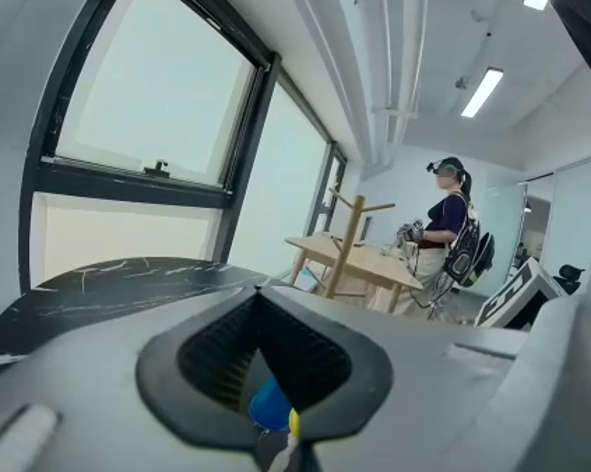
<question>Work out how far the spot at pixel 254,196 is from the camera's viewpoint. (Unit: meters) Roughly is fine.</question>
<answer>approximately 1.39 m</answer>
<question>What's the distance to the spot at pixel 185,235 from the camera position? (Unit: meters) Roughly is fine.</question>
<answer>approximately 0.97 m</answer>
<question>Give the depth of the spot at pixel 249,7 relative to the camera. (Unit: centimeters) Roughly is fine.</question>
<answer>approximately 58 cm</answer>
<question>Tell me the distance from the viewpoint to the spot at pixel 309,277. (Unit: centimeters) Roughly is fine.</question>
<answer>approximately 278 cm</answer>
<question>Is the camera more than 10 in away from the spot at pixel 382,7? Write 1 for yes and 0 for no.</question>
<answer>1</answer>
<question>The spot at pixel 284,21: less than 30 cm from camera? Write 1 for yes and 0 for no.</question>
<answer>0</answer>
